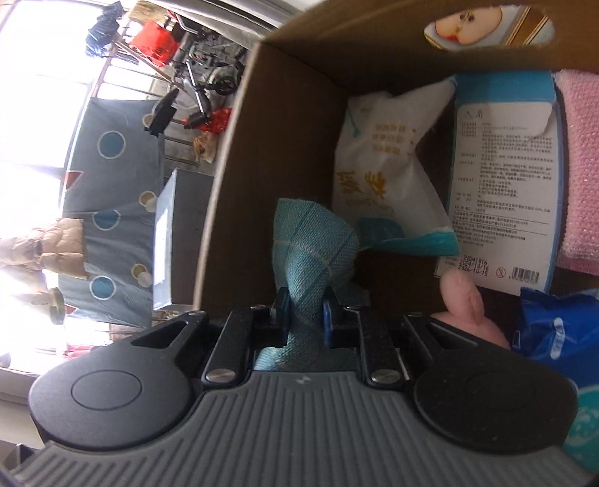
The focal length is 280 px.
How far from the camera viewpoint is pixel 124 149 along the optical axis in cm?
180.5

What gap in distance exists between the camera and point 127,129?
5.916 ft

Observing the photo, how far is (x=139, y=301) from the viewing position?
2.023 metres

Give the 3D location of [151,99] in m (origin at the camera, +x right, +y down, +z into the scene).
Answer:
(-1.321, -1.148, 1.955)

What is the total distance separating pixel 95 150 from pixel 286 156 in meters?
2.227

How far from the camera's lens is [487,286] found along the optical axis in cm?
12.8

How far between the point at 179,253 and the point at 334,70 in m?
1.019

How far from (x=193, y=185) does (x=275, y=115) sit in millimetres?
1101

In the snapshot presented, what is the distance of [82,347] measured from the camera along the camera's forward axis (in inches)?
70.34

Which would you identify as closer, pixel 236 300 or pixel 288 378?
pixel 288 378

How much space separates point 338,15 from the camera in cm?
13.5

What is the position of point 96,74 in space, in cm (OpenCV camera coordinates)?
(-172.8, -131.4, 156.2)

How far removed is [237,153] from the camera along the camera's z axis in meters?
0.186

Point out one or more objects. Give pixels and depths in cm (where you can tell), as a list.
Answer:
- pink plush toy [464,296]: 11.9 cm
- blue packet [554,330]
- cloth [315,240]: 13.0 cm
- blue-and-white carton [502,180]: 13.1 cm
- box [277,131]: 19.8 cm
- white packet [386,169]: 16.2 cm

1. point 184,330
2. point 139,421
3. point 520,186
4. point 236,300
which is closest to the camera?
point 139,421

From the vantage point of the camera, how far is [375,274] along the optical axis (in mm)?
194

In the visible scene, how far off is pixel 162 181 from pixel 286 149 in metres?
2.187
